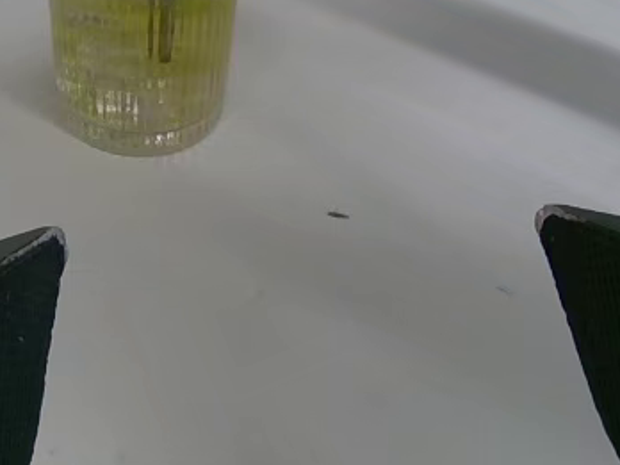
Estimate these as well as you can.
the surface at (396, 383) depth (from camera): 22.4 cm
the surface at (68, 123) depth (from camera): 27.2 cm
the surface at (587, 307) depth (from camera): 9.4 cm
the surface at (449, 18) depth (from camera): 38.0 cm
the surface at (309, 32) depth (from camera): 35.0 cm
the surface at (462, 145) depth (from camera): 31.0 cm
